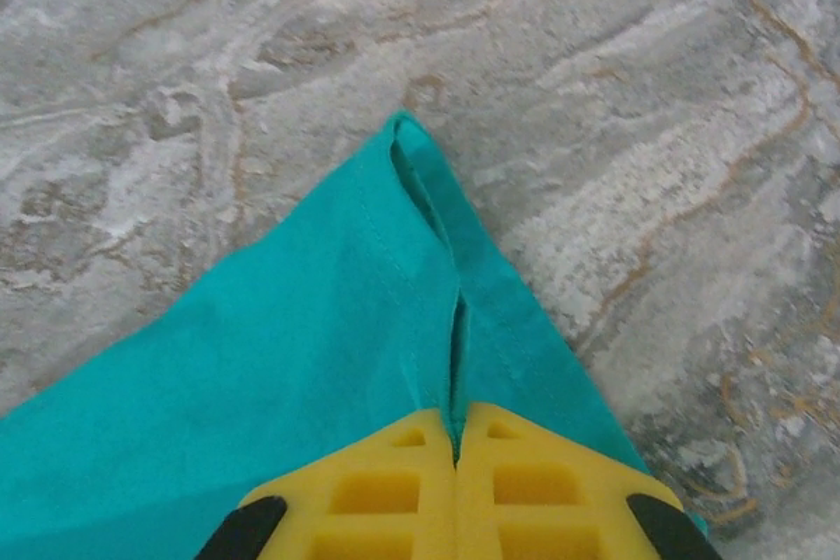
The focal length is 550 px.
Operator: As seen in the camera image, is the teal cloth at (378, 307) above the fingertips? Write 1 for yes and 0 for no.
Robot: 1.
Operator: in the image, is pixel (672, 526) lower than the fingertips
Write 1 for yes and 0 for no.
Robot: 1.
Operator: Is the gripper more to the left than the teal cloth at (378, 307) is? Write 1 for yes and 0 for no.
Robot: 0
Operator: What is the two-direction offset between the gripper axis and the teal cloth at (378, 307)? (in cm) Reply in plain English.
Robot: It's 2.3 cm left and 2.1 cm down in the gripper's frame.
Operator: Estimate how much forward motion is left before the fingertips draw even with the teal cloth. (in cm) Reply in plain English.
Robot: Roughly 7.2 cm.
